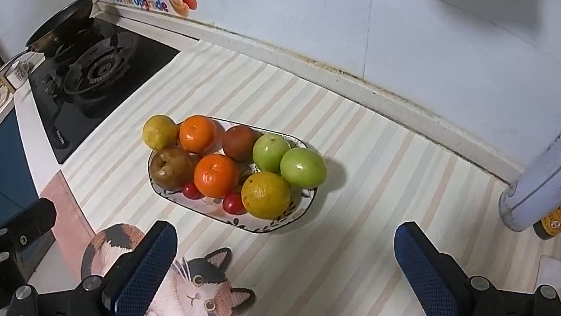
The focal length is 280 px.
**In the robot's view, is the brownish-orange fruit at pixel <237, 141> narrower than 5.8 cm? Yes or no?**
yes

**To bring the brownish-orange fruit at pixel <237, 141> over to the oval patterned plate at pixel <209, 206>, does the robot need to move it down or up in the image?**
down

